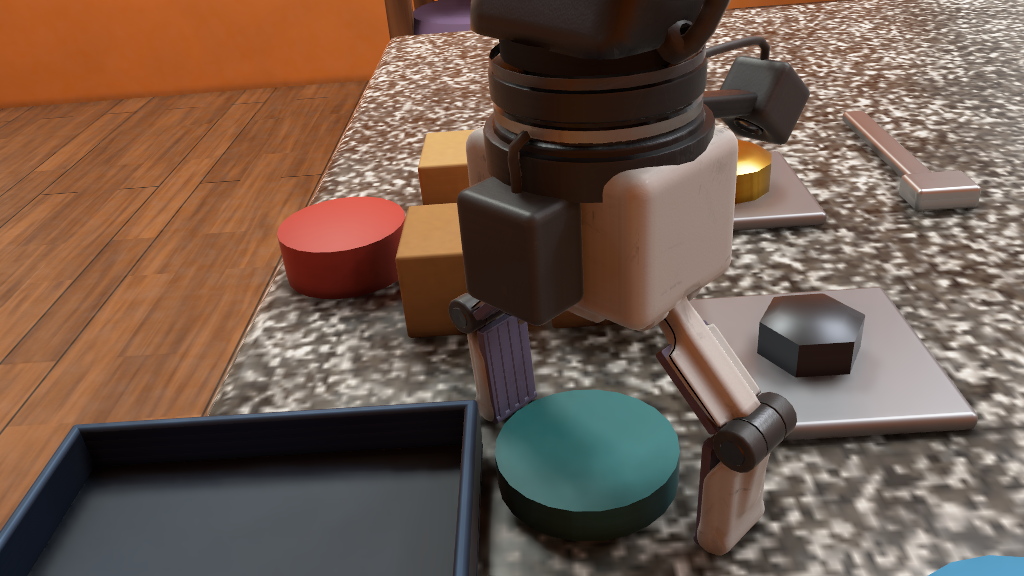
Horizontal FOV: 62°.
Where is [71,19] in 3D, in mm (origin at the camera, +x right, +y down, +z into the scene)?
(-1770, -1079, 3443)

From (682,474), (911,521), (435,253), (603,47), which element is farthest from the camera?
(435,253)

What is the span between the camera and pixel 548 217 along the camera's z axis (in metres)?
0.23

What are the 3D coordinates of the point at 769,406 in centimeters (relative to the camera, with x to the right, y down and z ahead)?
(8.0, 3.7, 26.6)

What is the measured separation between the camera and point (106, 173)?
111.90 inches

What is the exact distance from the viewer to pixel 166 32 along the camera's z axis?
3470mm

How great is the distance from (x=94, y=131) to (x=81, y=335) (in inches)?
63.23

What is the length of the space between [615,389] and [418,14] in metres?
1.97

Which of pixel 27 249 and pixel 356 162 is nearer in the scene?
pixel 356 162

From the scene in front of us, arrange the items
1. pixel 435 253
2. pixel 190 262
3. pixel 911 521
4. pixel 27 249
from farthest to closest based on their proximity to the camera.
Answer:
pixel 27 249 → pixel 190 262 → pixel 435 253 → pixel 911 521

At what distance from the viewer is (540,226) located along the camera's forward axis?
23.2cm

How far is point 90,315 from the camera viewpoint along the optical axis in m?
2.02

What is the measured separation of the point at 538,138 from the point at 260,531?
0.573 feet

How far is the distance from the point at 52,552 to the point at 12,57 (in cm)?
387.1

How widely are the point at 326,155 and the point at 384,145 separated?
89.01 inches

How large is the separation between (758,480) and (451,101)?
0.53 meters

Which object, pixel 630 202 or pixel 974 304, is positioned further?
pixel 974 304

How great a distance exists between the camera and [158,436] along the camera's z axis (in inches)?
13.14

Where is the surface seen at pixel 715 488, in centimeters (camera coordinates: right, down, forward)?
(6.4, 6.3, 27.1)

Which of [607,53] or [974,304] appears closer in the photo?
[607,53]

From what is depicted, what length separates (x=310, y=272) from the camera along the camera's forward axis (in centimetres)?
44.9

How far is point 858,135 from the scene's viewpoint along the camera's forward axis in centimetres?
59.2

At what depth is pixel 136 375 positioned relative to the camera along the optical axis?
1.78 meters
